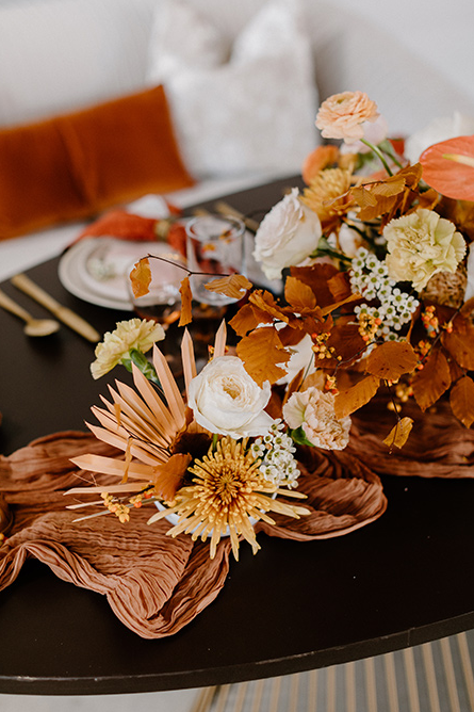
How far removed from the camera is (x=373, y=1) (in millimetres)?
2571

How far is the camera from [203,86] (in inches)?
78.7

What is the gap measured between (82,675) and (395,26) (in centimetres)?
265

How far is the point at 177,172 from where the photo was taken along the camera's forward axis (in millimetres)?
2037

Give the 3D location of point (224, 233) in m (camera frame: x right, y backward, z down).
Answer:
(-0.02, -0.97, -0.18)

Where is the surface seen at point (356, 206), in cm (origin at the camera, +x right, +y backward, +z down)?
(14, -78, -18)

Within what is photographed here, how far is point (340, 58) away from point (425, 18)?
523 mm

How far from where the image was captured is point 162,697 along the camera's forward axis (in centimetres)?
82

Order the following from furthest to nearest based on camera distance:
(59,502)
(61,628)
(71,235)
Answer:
(71,235) > (59,502) > (61,628)

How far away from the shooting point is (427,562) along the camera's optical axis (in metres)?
0.68

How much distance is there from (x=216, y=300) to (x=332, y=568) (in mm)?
426

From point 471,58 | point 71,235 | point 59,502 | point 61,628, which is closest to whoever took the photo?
point 61,628

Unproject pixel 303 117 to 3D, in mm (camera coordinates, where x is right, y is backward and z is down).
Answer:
(212, -2076, -765)

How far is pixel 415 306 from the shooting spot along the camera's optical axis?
0.69m

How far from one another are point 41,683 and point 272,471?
28 centimetres

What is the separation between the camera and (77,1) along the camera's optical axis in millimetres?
2102

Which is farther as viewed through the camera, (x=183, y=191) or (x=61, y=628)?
(x=183, y=191)

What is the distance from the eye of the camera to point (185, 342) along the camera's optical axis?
0.66 metres

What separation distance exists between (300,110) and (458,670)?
5.62 ft

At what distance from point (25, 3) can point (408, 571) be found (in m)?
2.15

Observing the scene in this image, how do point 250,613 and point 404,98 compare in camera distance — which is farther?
point 404,98

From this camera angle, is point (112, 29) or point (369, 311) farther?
point (112, 29)

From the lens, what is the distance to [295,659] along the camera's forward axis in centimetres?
60
